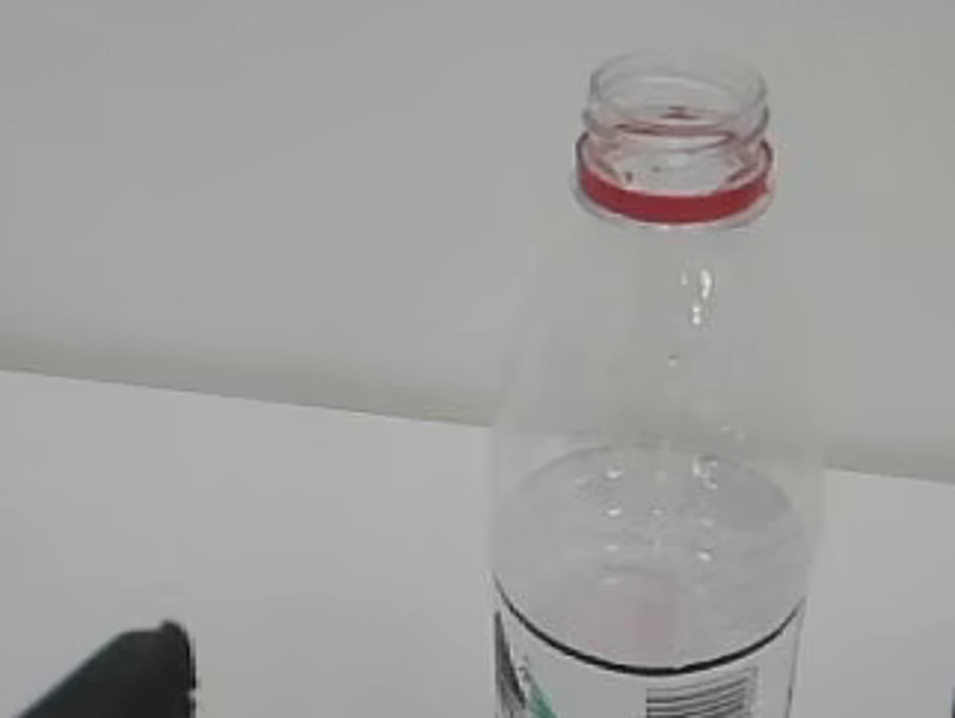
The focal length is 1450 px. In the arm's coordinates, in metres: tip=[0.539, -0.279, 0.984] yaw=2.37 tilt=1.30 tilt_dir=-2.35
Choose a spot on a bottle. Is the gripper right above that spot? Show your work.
Bottle: at (651, 698)
Where the gripper would land: below the picture
Offset right in the picture: about 0.022 m
Offset up in the picture: about 0.090 m
Picture right, in the arm's axes = (cos(yaw), sin(yaw)) = (cos(2.37), sin(2.37)) = (-0.717, 0.697)
Picture up, in the arm's axes = (-sin(yaw), cos(yaw)) = (-0.697, -0.717)
Move = offset right * picture right + offset up * picture up = 0.022 * (-0.717, 0.697) + 0.090 * (-0.697, -0.717) = (-0.079, -0.049) m
New position = tip + move = (0.539, -0.279) + (-0.079, -0.049) = (0.460, -0.328) m
Length of the move = sqrt((-0.079)^2 + (-0.049)^2) = 0.093 m
Lined up (within 0.02 m)? 0.093 >= 0.02, so no
